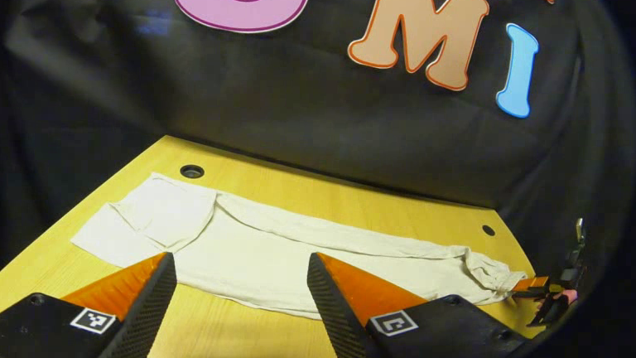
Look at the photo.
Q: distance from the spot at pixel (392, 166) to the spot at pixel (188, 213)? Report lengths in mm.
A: 477 mm
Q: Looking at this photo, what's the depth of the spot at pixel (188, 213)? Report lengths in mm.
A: 415 mm
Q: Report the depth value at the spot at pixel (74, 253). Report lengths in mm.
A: 254 mm
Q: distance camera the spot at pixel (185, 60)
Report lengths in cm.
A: 44.3 cm
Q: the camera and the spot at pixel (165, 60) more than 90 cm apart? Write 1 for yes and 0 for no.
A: 0
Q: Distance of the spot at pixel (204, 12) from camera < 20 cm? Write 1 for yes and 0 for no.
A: 0
